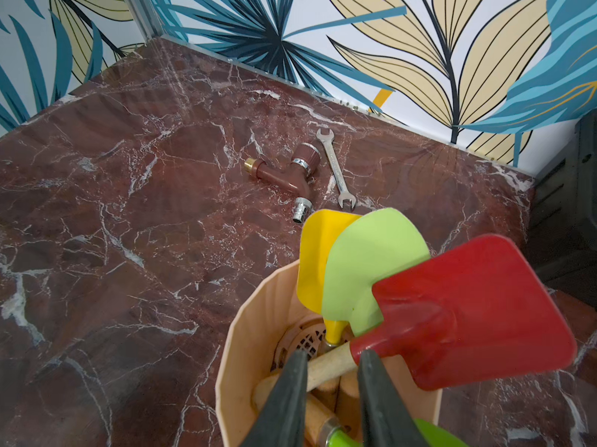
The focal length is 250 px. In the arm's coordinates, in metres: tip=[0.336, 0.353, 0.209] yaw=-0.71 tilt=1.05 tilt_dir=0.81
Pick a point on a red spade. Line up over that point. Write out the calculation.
Red spade: pixel (472, 310)
Going straight down, the gripper lands at: (321, 378)
Offset right in the picture ≈ 0.079 m
Offset up in the picture ≈ 0.028 m
Picture right, in the arm's axes = (cos(yaw), sin(yaw)) = (cos(-0.71), sin(-0.71)) = (0.758, -0.652)
Picture up, in the arm's axes = (-sin(yaw), cos(yaw)) = (0.652, 0.758)
Move = offset right * picture right + offset up * picture up = 0.079 * (0.758, -0.652) + 0.028 * (0.652, 0.758) = (0.078, -0.030) m
Goal = tip + move = (0.336, 0.353) + (0.078, -0.030) = (0.414, 0.323) m
Distance to move = sqrt(0.078^2 + (-0.030)^2) = 0.084 m
Lined up before moving (within 0.02 m)? 0.084 >= 0.02, so no
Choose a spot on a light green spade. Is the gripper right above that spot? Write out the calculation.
Light green spade: pixel (372, 263)
Going straight down, the gripper lands at: (321, 378)
Offset right in the picture ≈ 0.030 m
Offset up in the picture ≈ 0.062 m
Picture right, in the arm's axes = (cos(yaw), sin(yaw)) = (cos(-0.71), sin(-0.71)) = (0.758, -0.652)
Picture up, in the arm's axes = (-sin(yaw), cos(yaw)) = (0.652, 0.758)
Move = offset right * picture right + offset up * picture up = 0.030 * (0.758, -0.652) + 0.062 * (0.652, 0.758) = (0.063, 0.027) m
Goal = tip + move = (0.336, 0.353) + (0.063, 0.027) = (0.399, 0.380) m
Distance to move = sqrt(0.063^2 + 0.027^2) = 0.069 m
Lined up (within 0.02 m)? 0.069 >= 0.02, so no
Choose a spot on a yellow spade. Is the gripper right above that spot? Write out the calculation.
Yellow spade: pixel (314, 255)
Going straight down, the gripper lands at: (321, 378)
Offset right in the picture ≈ -0.010 m
Offset up in the picture ≈ 0.068 m
Picture right, in the arm's axes = (cos(yaw), sin(yaw)) = (cos(-0.71), sin(-0.71)) = (0.758, -0.652)
Picture up, in the arm's axes = (-sin(yaw), cos(yaw)) = (0.652, 0.758)
Move = offset right * picture right + offset up * picture up = -0.010 * (0.758, -0.652) + 0.068 * (0.652, 0.758) = (0.037, 0.058) m
Goal = tip + move = (0.336, 0.353) + (0.037, 0.058) = (0.373, 0.411) m
Distance to move = sqrt(0.037^2 + 0.058^2) = 0.069 m
Lined up (within 0.02 m)? 0.069 >= 0.02, so no
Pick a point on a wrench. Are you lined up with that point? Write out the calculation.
Wrench: pixel (334, 167)
Going straight down, the gripper lands at: (321, 378)
Offset right in the picture ≈ 0.014 m
Offset up in the picture ≈ 0.263 m
Picture right, in the arm's axes = (cos(yaw), sin(yaw)) = (cos(-0.71), sin(-0.71)) = (0.758, -0.652)
Picture up, in the arm's axes = (-sin(yaw), cos(yaw)) = (0.652, 0.758)
Move = offset right * picture right + offset up * picture up = 0.014 * (0.758, -0.652) + 0.263 * (0.652, 0.758) = (0.182, 0.190) m
Goal = tip + move = (0.336, 0.353) + (0.182, 0.190) = (0.518, 0.543) m
Distance to move = sqrt(0.182^2 + 0.190^2) = 0.263 m
Lined up (within 0.02 m)? 0.263 >= 0.02, so no
